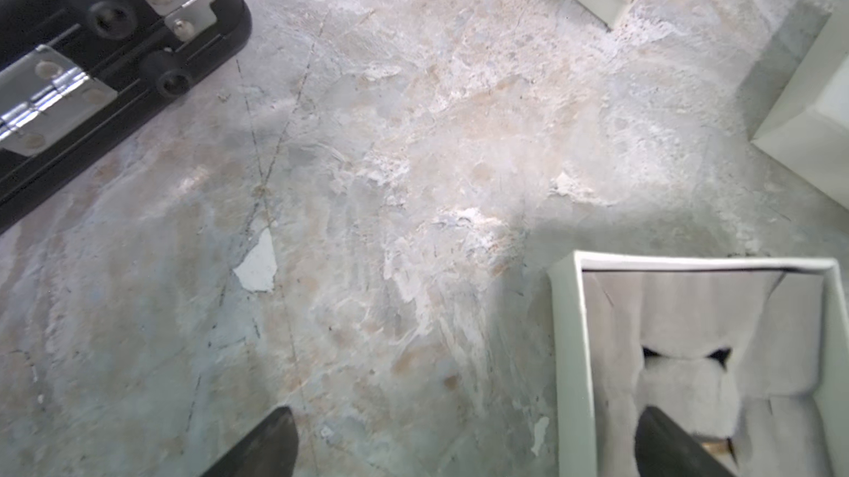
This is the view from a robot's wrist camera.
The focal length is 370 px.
Input: the white box at (840, 403) less than 2.8 in from the end effector fingertips
(yes/no)
Output: no
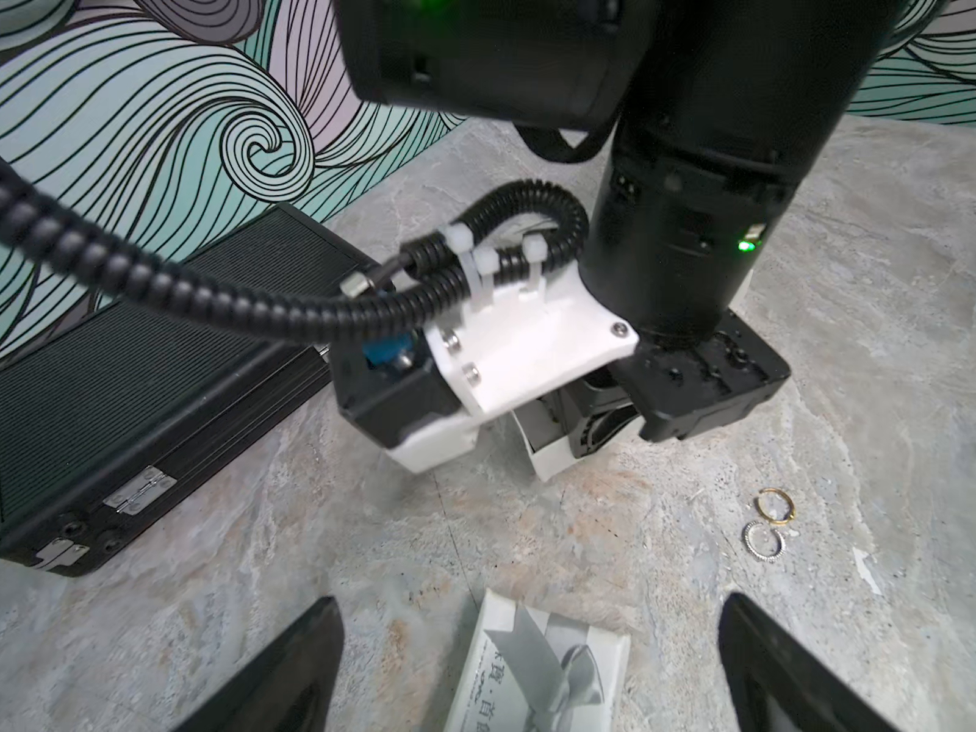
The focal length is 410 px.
Input: the grey satin ribbon at (552, 662) less than 6.1 in from the end effector fingertips
(yes/no)
Output: yes
